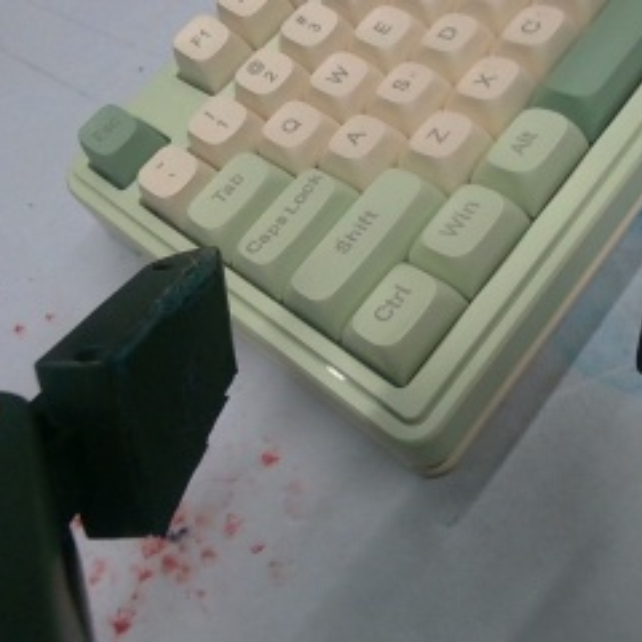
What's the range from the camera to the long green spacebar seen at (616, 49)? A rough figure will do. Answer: 13 centimetres.
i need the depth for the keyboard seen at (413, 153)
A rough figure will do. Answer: 13 centimetres.
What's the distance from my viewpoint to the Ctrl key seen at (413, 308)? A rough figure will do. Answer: 12 centimetres.
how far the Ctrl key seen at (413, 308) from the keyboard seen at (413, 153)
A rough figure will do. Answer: 4 centimetres.
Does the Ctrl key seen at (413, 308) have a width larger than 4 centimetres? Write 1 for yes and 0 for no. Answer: 0
